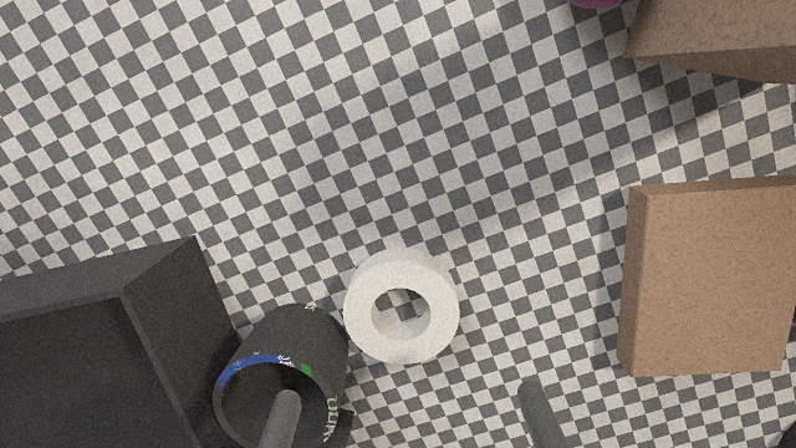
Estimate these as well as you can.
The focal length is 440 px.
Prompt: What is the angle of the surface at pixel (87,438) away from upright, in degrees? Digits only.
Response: 90

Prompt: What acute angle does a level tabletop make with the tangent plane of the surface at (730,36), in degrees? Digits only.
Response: 90

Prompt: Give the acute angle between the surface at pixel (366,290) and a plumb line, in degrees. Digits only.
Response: 90

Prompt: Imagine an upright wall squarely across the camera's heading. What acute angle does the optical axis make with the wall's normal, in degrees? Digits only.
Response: 71

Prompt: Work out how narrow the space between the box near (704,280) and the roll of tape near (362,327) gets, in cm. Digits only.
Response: 9.0

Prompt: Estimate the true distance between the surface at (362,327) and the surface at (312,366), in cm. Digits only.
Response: 3.8

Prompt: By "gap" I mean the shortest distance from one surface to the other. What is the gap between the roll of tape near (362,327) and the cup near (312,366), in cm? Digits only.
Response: 0.8

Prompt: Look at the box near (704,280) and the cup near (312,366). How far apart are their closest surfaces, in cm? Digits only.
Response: 15.3

